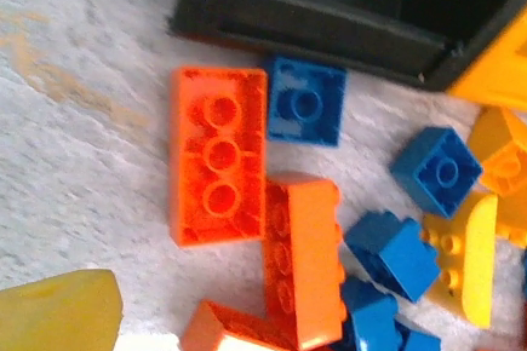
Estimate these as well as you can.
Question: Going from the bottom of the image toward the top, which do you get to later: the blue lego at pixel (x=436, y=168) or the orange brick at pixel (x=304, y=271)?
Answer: the blue lego

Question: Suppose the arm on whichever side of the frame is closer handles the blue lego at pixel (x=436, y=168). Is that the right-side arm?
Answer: yes

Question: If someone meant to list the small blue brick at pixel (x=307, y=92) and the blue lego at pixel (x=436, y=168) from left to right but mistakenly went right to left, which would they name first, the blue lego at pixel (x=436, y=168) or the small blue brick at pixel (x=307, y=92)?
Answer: the blue lego

